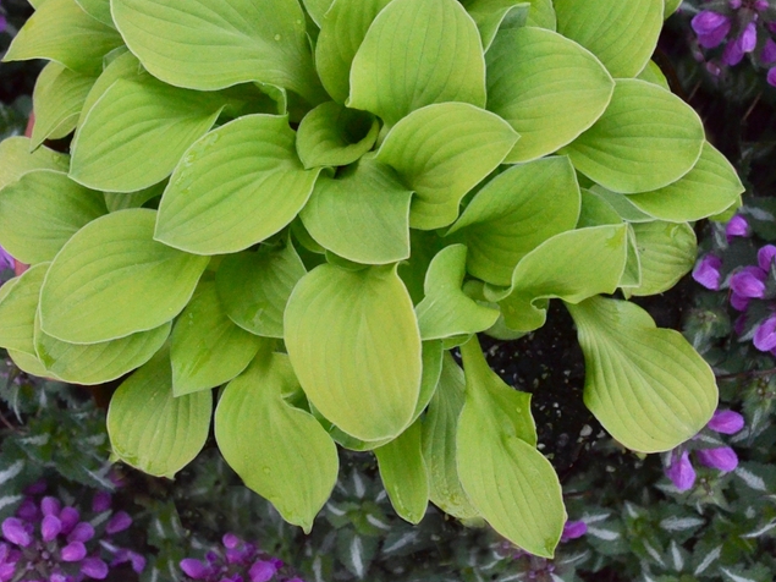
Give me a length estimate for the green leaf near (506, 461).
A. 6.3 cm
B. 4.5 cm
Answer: A
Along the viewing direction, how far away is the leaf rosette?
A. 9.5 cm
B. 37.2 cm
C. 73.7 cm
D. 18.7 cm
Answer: B
